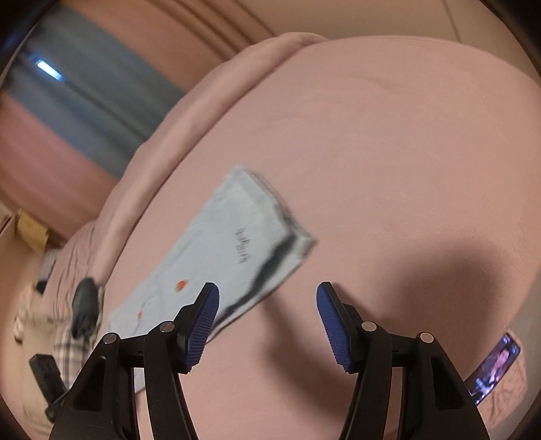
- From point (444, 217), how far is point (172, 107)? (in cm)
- Approximately 143.2 centimeters.
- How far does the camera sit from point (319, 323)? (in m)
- Looks like 0.139 meters.
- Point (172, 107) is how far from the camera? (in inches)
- Looks like 41.6 inches.
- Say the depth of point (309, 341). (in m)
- The depth is 0.136 meters.
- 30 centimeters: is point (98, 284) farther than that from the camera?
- yes
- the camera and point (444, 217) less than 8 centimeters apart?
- no
